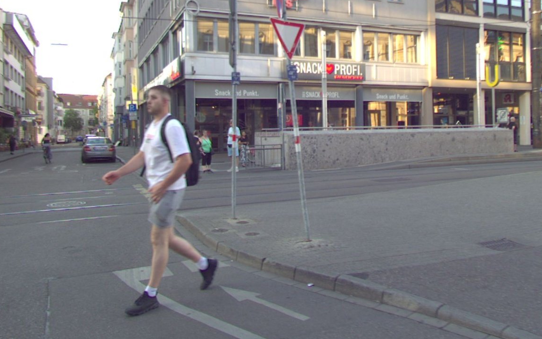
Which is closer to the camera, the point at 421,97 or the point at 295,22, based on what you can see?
the point at 295,22

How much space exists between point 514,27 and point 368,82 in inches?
503

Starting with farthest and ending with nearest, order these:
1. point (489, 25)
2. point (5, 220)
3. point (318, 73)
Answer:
point (489, 25) > point (318, 73) > point (5, 220)

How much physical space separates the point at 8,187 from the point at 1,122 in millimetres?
38283

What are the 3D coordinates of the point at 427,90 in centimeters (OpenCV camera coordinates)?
(983, -479, 2858)

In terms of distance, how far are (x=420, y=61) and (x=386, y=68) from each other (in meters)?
2.85

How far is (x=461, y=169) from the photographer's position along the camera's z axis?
668 inches

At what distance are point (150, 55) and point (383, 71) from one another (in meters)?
18.2

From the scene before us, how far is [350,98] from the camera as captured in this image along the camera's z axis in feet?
88.9

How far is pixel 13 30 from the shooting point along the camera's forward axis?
159ft

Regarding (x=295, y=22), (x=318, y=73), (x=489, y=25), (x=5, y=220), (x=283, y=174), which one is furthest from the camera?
(x=489, y=25)

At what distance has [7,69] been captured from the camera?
51958 millimetres

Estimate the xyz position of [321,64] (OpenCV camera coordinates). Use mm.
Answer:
(2825, -5631, 25594)

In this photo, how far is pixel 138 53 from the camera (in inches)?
1661

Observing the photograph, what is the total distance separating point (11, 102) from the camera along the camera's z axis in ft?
181

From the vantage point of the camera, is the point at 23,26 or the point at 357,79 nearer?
the point at 357,79

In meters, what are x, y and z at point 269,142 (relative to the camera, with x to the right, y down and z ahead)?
(-0.02, -1.17, 20.73)

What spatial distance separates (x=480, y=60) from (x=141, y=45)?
27431 mm

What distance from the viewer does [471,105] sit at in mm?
34997

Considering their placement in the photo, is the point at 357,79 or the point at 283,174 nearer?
the point at 283,174

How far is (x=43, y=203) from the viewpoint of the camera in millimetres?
11395

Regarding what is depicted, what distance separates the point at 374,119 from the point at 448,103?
240 inches

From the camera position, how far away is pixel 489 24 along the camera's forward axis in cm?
3021
